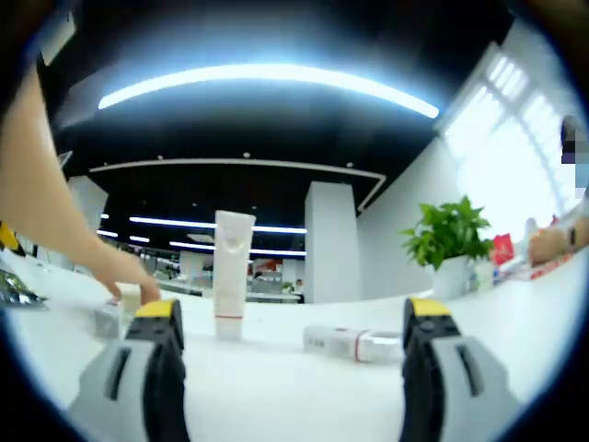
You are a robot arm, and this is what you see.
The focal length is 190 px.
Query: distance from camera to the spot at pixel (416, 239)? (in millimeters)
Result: 591
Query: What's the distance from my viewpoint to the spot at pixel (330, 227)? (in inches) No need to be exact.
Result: 114
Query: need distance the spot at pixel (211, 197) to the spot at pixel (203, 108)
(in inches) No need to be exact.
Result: 75
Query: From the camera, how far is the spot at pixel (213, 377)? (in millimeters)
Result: 132
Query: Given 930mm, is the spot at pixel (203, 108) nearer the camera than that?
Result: no
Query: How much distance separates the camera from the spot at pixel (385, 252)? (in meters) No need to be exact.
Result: 2.80
